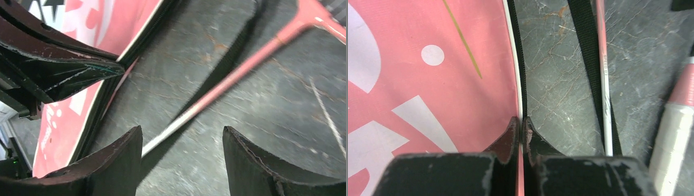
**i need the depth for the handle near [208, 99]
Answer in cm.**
~20 cm

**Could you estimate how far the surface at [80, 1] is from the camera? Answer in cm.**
~32 cm

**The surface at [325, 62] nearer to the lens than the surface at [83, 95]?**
Yes

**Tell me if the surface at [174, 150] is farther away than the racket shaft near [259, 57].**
Yes

